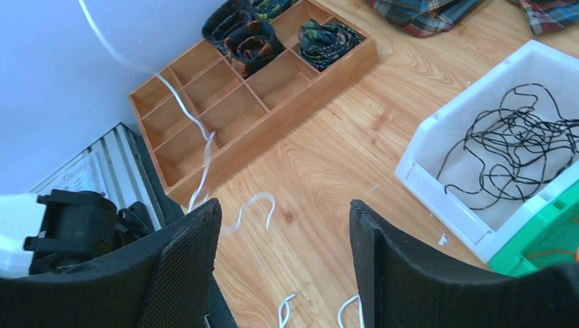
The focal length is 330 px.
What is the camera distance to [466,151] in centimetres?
35.8

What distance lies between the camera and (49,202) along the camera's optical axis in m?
0.33

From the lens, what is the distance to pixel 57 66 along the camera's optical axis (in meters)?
0.53

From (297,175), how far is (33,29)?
44.0cm

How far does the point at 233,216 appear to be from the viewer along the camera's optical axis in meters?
0.44

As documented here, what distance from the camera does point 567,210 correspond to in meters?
0.23

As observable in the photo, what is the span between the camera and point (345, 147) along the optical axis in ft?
1.40

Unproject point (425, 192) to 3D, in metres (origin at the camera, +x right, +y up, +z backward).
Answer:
(0.133, -0.028, -0.319)

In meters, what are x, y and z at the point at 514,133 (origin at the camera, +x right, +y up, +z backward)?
(0.240, 0.032, -0.344)

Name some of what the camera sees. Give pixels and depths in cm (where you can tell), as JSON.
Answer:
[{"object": "white bin", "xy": [438, 189], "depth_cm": 30.9}, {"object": "hanging cable", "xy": [197, 123]}]

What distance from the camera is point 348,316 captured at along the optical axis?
0.33 metres

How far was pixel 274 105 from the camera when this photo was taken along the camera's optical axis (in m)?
0.51

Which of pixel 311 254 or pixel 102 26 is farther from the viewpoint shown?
pixel 102 26

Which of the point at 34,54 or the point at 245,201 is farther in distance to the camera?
the point at 34,54

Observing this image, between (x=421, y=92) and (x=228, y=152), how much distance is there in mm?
263

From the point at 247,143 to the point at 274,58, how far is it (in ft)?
0.47

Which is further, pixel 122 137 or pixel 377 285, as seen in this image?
pixel 122 137

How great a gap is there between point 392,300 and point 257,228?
0.34 meters
